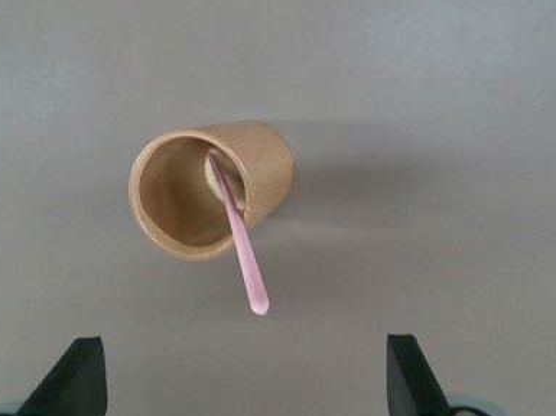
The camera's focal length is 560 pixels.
Euclidean distance to the chopstick at pixel <240, 250> from fingertips - 5.9 inches
